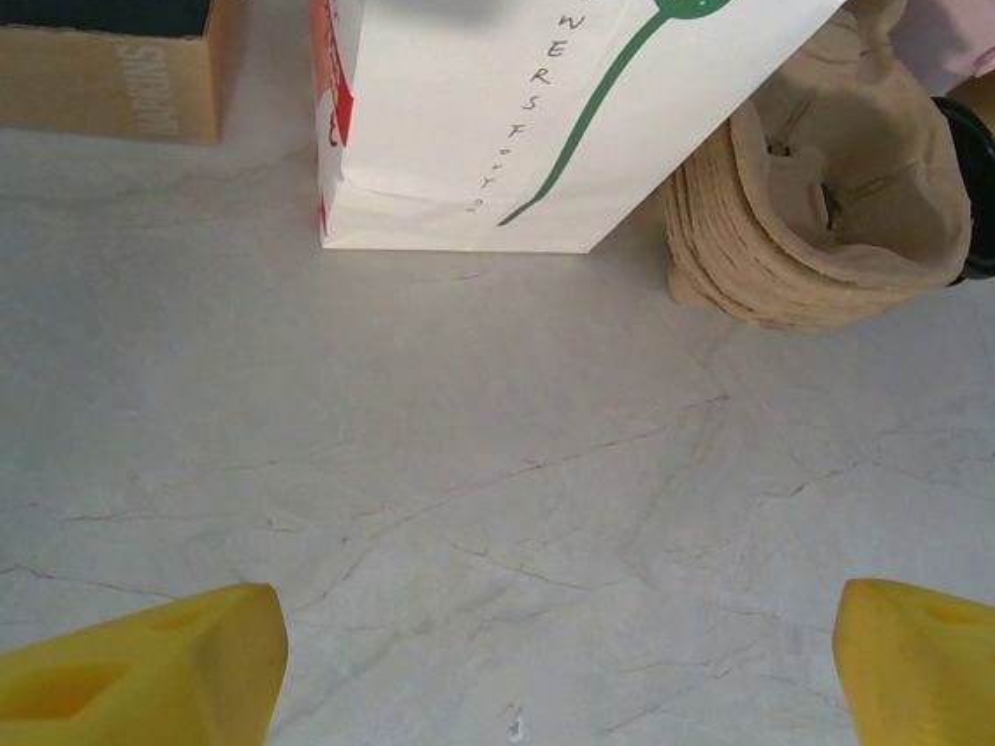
Which lies at a greater distance from the gripper's fingertips, the black lid located at (985, 197) or the moulded cup carrier located at (827, 197)?
the black lid
The moulded cup carrier located at (827, 197) is fixed in place; which horizontal direction should the white paper bag located at (528, 74) be shifted to reach it?
right
Destination is the moulded cup carrier located at (827, 197). Moving the white paper bag located at (528, 74) there: closer to the camera or farther from the camera?
farther
